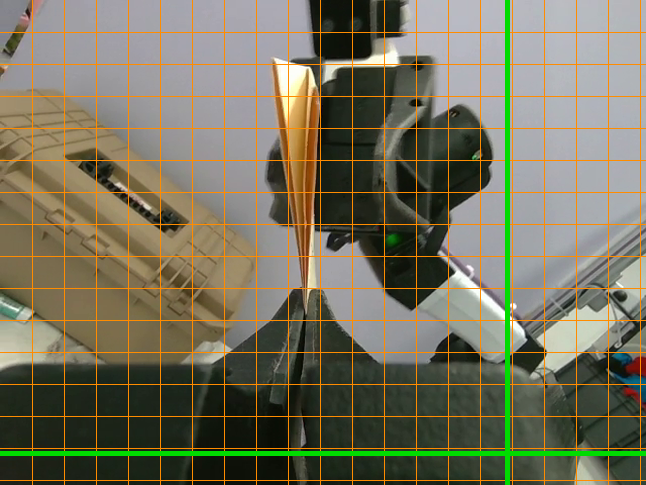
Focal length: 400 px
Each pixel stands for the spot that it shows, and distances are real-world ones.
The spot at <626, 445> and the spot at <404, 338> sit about 206.7 centimeters from each other.
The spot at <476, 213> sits 73.7 centimeters from the camera.
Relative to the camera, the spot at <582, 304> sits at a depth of 75.5 centimeters.
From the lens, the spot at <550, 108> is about 66.2 centimeters away.
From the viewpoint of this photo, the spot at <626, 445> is 208.3 centimeters away.
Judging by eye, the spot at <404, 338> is 85.3 centimeters from the camera.
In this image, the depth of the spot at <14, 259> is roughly 51.9 centimeters.
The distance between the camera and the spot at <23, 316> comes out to 53.6 centimeters.
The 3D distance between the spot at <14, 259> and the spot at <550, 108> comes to 84.3 centimeters.
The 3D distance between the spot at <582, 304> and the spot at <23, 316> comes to 93.6 centimeters.
